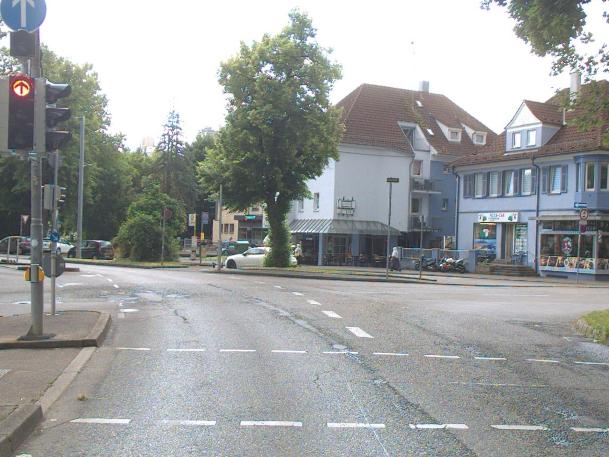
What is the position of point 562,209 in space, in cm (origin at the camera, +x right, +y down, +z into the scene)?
(1567, -110, 4551)

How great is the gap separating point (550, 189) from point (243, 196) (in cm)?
1997

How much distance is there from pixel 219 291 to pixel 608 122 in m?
11.4

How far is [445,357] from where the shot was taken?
33.2 feet

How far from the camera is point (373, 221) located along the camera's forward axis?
57.9 metres

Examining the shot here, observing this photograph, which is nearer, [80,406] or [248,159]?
[80,406]

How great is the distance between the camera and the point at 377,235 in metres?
66.2

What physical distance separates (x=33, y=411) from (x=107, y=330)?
18.0ft

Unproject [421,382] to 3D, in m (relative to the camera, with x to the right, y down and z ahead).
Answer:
(1.27, 1.60, 8.17)

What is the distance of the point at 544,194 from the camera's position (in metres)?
46.9

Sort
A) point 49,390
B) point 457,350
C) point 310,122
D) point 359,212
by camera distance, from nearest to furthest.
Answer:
1. point 49,390
2. point 457,350
3. point 310,122
4. point 359,212

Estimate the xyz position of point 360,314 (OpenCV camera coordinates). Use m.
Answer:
(1.18, 1.74, 16.05)

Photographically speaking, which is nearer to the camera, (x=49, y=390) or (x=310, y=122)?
(x=49, y=390)

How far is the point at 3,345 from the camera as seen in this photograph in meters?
10.2

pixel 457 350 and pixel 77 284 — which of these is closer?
pixel 457 350

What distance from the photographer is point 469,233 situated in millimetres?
53515

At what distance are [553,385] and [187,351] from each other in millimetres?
4660

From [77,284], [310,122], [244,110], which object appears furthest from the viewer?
[244,110]

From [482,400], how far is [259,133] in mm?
29924

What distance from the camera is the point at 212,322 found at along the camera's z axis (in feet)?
44.8

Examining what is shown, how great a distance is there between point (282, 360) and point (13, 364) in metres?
3.14

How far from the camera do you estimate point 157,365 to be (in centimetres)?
893

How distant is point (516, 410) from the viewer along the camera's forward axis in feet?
22.7
